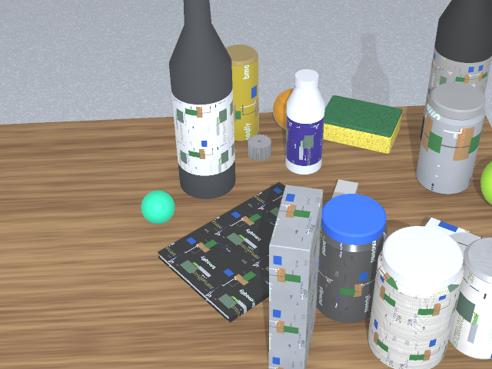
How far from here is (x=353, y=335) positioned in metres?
0.851

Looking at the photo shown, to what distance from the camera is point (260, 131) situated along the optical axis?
1146 mm

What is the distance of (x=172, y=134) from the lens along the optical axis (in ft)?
3.752

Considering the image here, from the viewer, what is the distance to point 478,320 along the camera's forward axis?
0.784m

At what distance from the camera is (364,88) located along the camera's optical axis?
2.845m

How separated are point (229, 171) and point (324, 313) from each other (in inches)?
9.80

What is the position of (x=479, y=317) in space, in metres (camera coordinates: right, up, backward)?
(0.235, -0.133, -0.781)

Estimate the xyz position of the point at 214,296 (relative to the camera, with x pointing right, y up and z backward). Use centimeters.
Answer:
(-3.6, -12.8, -88.6)

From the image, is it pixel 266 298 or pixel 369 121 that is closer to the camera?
pixel 266 298

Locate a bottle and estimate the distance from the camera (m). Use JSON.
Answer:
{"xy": [304, 124], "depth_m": 1.013}

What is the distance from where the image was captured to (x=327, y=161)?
3.570 ft

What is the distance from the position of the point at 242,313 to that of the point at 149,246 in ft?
0.527

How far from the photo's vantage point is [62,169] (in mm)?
1084

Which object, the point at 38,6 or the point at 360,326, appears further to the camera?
the point at 38,6

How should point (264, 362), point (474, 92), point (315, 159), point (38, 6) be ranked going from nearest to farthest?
point (264, 362) → point (474, 92) → point (315, 159) → point (38, 6)

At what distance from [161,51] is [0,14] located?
2.612 feet

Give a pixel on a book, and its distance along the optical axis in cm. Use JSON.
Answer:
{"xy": [230, 255], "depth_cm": 93.5}

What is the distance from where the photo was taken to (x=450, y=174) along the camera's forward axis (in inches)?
39.37

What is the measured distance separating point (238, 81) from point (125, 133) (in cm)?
20.2
